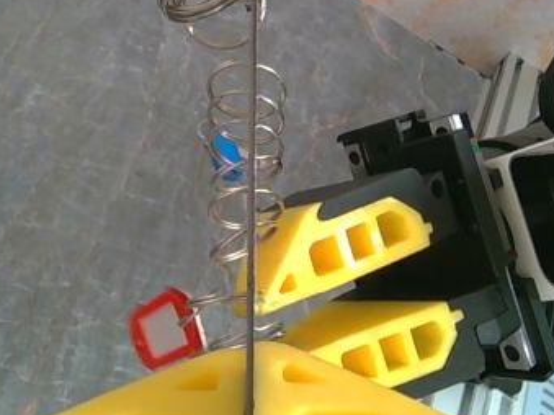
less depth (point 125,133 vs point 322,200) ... point 322,200
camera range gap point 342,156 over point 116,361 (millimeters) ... 165
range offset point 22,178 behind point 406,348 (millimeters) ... 237
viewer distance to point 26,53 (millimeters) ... 495
